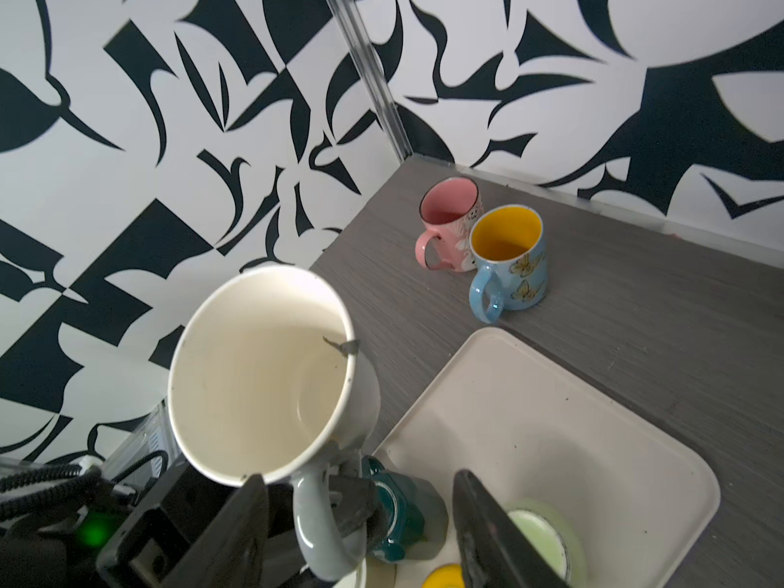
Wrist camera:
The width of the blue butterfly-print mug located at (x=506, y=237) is 0.084 m.
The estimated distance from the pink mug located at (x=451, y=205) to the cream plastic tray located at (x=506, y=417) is 0.295 m.
